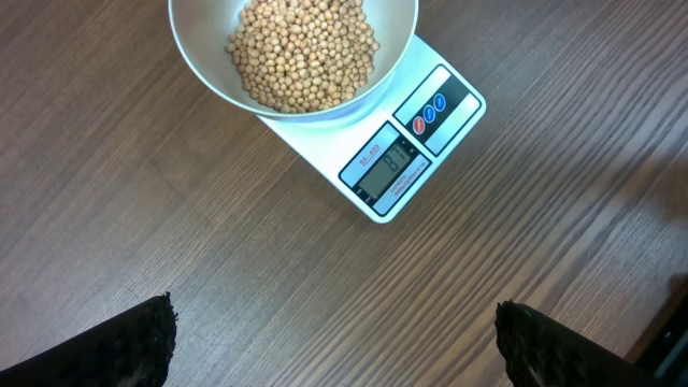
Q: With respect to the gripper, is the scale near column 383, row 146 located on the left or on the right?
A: right
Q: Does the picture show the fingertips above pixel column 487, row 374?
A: yes
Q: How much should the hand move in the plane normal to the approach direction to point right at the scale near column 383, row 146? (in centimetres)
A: right 3.4, down 2.5
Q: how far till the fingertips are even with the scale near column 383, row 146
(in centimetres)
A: 22.3
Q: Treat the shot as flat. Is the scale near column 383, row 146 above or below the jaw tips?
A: above
